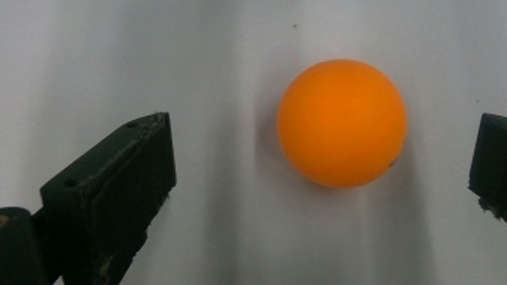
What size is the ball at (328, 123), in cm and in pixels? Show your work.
True size ~ 3.8 cm
Edge pixels: (278, 123), (407, 123)
Size in the image = 407 - 278 = 129 px
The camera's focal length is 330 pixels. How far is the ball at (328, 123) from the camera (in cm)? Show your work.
Distance from the camera = focal length * true size / size in the image = 330 * 3.8 / 129 = 9.7 cm
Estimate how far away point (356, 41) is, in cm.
13.1
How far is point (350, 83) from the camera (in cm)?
9.1
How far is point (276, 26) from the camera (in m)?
0.13
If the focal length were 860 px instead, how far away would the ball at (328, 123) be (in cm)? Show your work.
Distance from the camera = focal length * true size / size in the image = 860 * 3.8 / 129 = 25.3 cm
